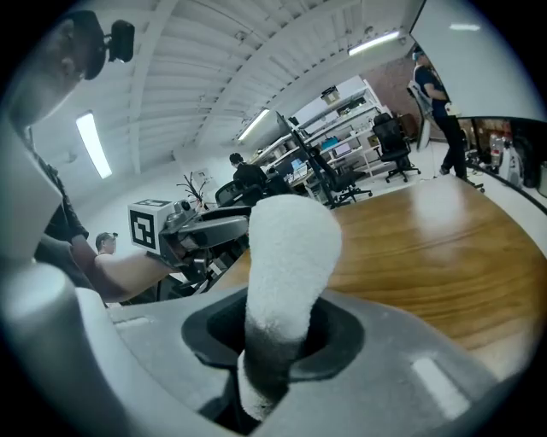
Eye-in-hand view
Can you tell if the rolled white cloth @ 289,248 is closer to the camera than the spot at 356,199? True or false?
True.
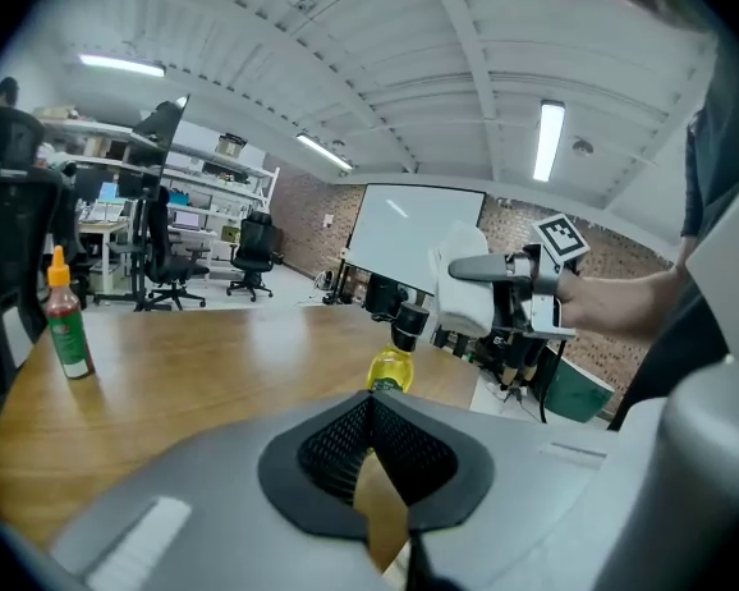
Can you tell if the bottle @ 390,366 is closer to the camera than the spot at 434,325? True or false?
True.
